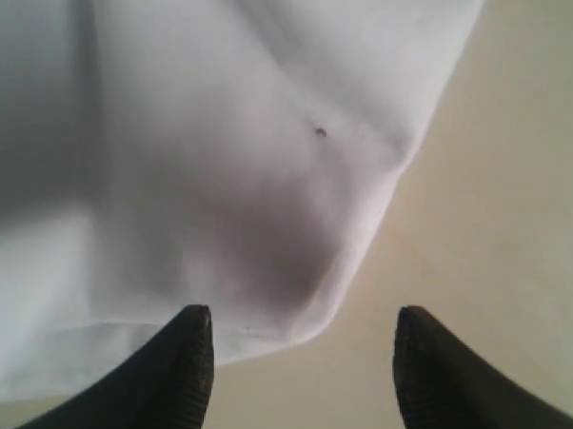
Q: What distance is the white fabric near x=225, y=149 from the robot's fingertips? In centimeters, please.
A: 6.0
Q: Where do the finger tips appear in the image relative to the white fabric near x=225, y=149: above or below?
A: below
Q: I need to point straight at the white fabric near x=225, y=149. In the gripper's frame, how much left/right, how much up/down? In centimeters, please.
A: left: 2.3 / up: 3.9
